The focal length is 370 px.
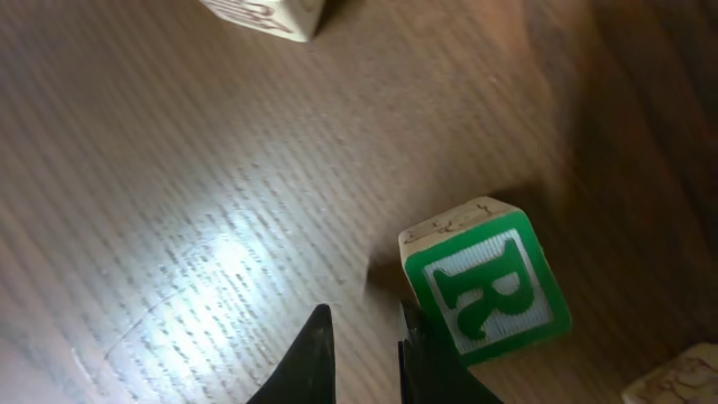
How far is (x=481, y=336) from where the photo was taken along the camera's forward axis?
0.08m

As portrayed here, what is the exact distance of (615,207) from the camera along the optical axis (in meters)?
0.10

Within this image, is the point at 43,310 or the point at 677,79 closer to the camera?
the point at 677,79

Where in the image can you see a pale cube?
(264, 14)

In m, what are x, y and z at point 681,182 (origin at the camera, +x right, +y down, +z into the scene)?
(0.093, -0.005, 0.103)

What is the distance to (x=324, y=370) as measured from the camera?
7.2 cm

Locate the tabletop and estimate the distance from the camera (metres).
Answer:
(168, 225), 0.119 metres

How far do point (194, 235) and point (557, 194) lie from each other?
0.11 metres

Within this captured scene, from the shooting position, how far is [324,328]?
7.9cm

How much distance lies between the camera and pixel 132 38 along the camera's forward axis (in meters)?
0.11

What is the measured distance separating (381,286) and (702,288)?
93mm

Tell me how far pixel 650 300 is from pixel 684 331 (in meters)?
0.01

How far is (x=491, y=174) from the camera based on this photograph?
0.11 m

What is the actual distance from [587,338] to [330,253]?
0.271ft

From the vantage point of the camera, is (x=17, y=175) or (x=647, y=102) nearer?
(x=647, y=102)

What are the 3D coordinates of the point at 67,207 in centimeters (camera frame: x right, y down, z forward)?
(-9.7, 0.2, 12.2)

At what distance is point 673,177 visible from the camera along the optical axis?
10.3cm

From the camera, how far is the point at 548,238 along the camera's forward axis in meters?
0.11

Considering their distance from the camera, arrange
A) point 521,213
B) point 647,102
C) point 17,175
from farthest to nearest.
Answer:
point 17,175 → point 647,102 → point 521,213
